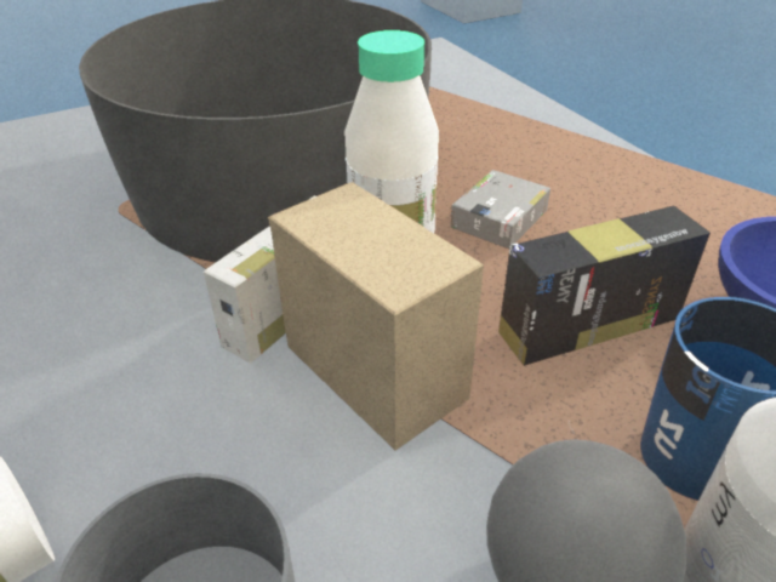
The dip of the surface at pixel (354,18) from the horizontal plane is 89 degrees.
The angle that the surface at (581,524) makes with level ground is 25 degrees.
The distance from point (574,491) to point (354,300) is 111mm.
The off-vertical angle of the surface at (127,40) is 1 degree.
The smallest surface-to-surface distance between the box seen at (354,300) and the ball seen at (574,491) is 56mm.
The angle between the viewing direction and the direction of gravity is 50 degrees.
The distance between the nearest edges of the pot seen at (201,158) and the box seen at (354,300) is 48mm.
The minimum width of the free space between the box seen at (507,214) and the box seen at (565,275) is 66mm.
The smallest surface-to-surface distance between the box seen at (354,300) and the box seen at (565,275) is 37mm.
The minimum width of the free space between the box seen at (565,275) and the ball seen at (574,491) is 81mm.
